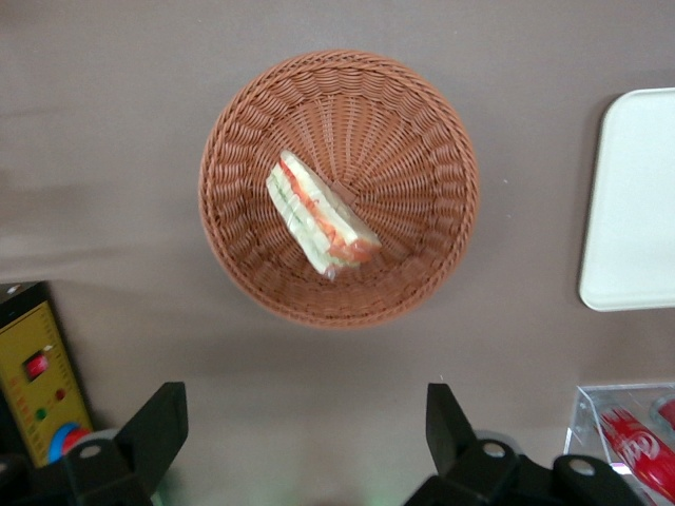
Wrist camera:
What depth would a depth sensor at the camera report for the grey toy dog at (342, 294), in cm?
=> Not in this picture
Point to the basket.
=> (402, 127)
